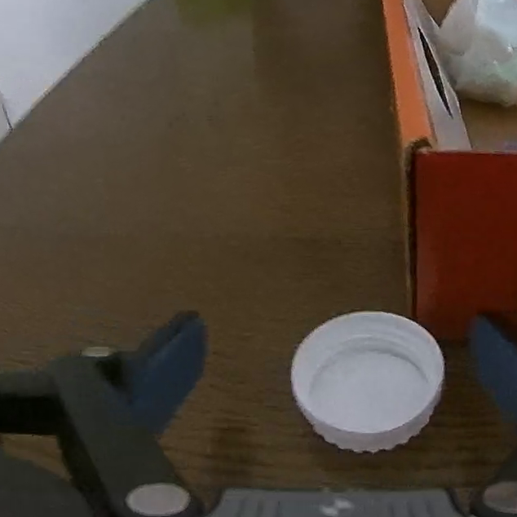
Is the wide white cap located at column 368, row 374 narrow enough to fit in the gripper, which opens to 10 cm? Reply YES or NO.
YES

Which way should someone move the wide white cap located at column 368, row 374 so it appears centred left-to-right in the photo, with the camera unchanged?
left

